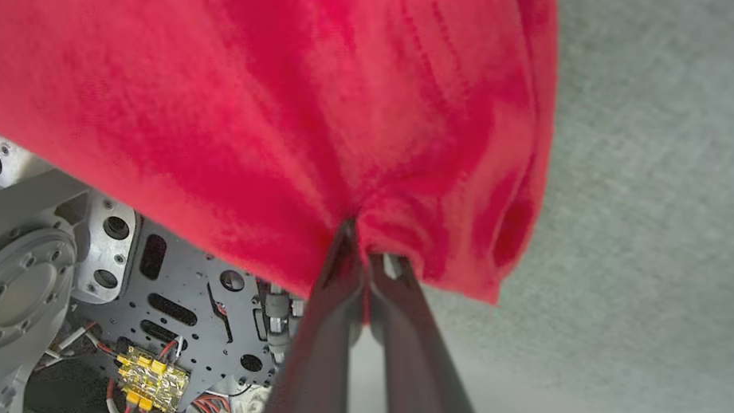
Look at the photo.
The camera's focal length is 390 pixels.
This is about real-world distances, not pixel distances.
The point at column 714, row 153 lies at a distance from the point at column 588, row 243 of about 3.4 centimetres.
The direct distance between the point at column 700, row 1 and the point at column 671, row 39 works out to 0.8 centimetres.
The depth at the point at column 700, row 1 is 7.6 centimetres.
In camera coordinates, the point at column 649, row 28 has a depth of 8.0 centimetres.
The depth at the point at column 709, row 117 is 8.3 centimetres.
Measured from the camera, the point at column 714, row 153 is 8.6 centimetres away.
